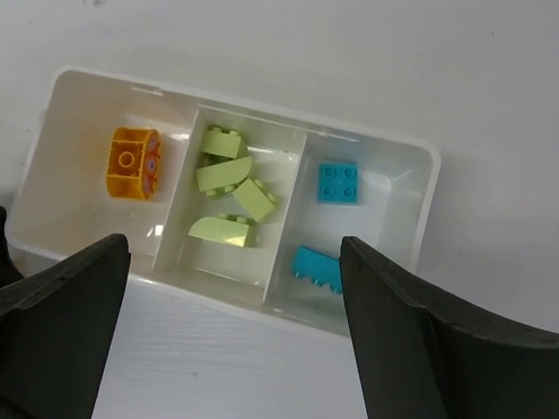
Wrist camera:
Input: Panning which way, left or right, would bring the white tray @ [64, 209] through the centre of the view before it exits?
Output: Left.
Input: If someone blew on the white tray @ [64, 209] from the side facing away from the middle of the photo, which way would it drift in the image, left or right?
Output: Right.
